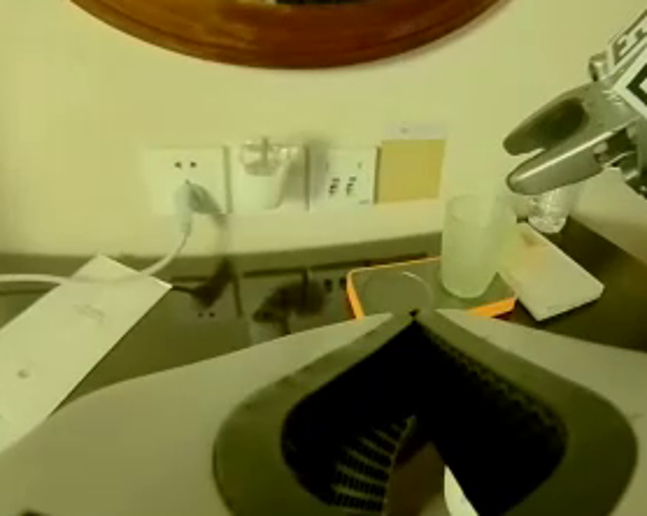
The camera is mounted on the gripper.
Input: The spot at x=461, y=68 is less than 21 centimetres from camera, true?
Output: no
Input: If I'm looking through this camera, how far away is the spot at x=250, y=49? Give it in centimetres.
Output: 32.6 centimetres
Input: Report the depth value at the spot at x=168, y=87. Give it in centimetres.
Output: 36.0 centimetres
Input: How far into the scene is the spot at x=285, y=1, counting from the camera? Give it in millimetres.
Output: 309 millimetres
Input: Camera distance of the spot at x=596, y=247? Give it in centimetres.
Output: 47.7 centimetres
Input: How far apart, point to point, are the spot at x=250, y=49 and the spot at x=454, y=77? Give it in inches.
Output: 10.8 inches
